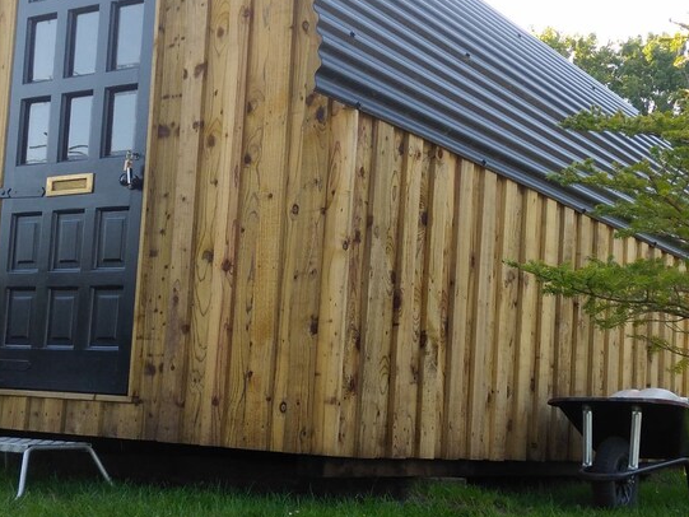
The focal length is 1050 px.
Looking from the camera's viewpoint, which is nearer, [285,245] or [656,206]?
[656,206]

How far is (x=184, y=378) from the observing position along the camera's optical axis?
6.19 metres

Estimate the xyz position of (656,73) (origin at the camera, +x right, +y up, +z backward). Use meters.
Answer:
(8.85, 5.23, -29.76)

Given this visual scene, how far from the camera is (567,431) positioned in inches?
309

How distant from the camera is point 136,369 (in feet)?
21.0

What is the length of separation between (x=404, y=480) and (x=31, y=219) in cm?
306

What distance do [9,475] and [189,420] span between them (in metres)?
1.46

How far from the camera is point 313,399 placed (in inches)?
224

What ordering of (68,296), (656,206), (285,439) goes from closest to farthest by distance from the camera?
(656,206) → (285,439) → (68,296)

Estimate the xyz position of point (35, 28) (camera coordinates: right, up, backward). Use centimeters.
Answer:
(-218, 161, -755)

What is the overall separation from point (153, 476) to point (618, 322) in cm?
322

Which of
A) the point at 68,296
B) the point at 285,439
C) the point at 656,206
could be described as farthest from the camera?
the point at 68,296

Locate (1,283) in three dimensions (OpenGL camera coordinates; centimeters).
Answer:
(-232, -17, -717)

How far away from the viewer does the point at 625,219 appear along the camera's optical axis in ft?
16.6

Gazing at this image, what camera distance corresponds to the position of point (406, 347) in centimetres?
617

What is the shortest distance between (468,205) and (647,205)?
2091mm

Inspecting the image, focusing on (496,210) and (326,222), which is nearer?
(326,222)

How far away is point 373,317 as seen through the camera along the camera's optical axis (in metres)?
5.92

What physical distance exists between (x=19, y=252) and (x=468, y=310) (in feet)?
9.98

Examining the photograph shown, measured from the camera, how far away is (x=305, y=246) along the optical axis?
231 inches

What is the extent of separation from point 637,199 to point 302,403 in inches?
82.3

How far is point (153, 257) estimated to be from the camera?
648cm

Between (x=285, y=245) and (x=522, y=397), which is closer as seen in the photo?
(x=285, y=245)
